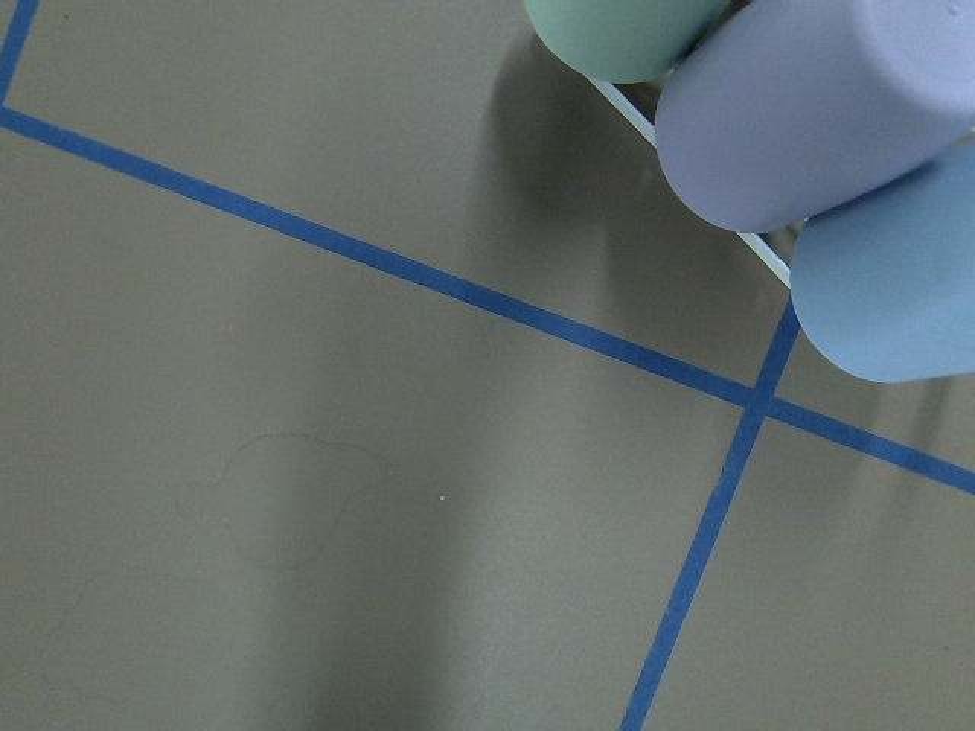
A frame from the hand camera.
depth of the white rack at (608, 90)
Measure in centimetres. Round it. 33 cm
